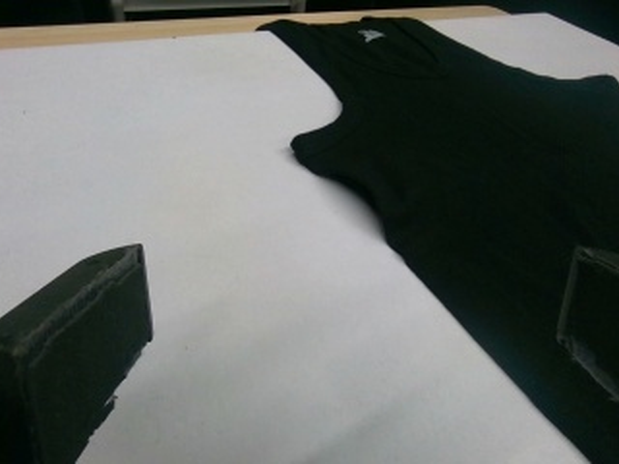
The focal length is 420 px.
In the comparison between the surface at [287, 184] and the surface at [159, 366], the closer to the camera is the surface at [159, 366].
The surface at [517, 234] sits 24.9 cm from the camera.
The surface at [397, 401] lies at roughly 16.9 cm from the camera.
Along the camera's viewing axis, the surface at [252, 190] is 24.7 cm out.
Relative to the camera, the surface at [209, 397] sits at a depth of 16.0 cm.
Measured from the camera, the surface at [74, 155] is 24.5 cm away.
